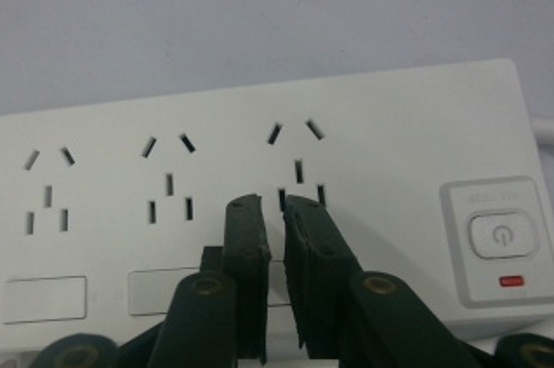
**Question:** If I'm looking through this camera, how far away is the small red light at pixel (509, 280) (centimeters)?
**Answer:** 11.1 cm

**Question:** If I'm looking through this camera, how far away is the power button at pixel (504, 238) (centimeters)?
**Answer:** 11.3 cm

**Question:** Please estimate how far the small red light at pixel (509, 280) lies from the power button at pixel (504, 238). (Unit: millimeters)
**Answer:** 12 mm

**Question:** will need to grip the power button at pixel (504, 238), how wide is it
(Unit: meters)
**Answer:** 0.018 m

